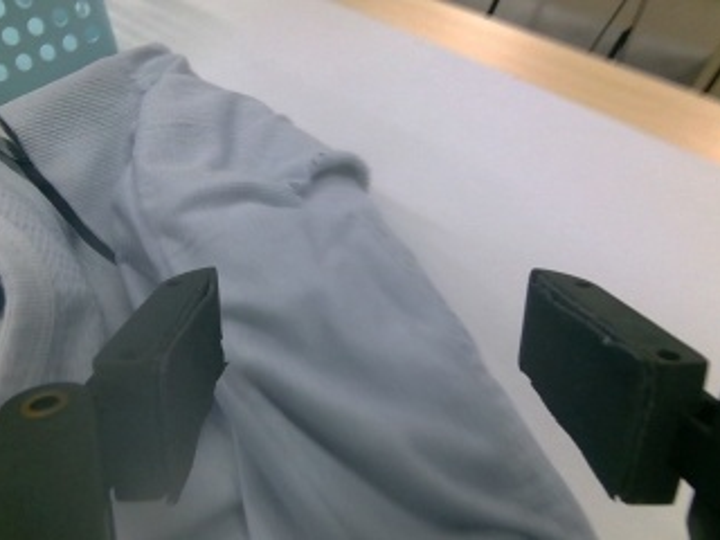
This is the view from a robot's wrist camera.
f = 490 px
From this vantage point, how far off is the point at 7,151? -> About 0.178 m.
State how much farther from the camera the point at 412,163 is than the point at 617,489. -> About 0.191 m.
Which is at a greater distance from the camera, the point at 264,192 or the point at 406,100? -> The point at 406,100.
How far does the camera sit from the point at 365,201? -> About 0.215 m.
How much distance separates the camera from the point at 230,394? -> About 0.159 m.
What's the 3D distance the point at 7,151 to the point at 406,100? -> About 0.213 m.
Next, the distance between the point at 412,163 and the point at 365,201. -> About 0.064 m.
